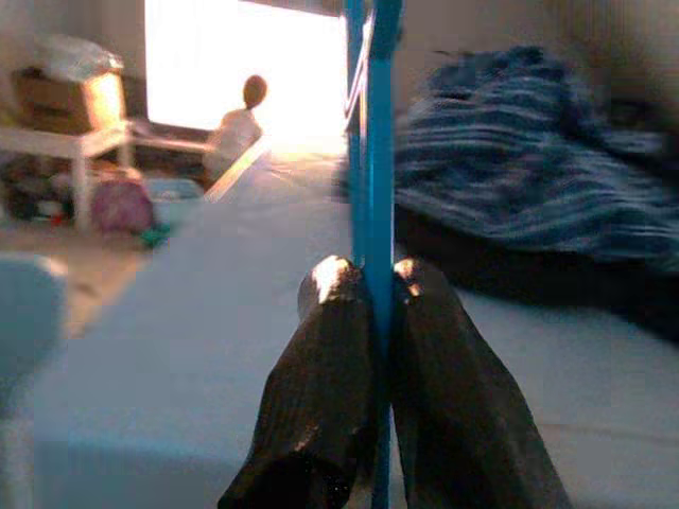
Q: Which object lies further away from the lens, the spot at pixel (659, 257) or the spot at pixel (313, 338)? Answer in a sentence.
A: The spot at pixel (659, 257) is more distant.
Q: Say which is nearer to the lens: the spot at pixel (365, 290) or the spot at pixel (492, 197). Tell me briefly.
A: Looks like the spot at pixel (365, 290).
Q: For this image, determine the depth of the spot at pixel (375, 230). Answer in a sentence.
A: I'd estimate 8.2 centimeters.
Q: how far apart the spot at pixel (375, 230) and the spot at pixel (365, 290)
Answer in a sentence.
A: The distance is about 1.2 centimeters.
Q: Is the spot at pixel (481, 206) nearer to the camera than the spot at pixel (388, 91), or the other way round? Answer in a sentence.
A: The spot at pixel (388, 91) is closer to the camera.
Q: Measure how far the spot at pixel (481, 206) and the spot at pixel (388, 91) are from each other. Tell me briefly.
A: Just about 21.8 centimeters.
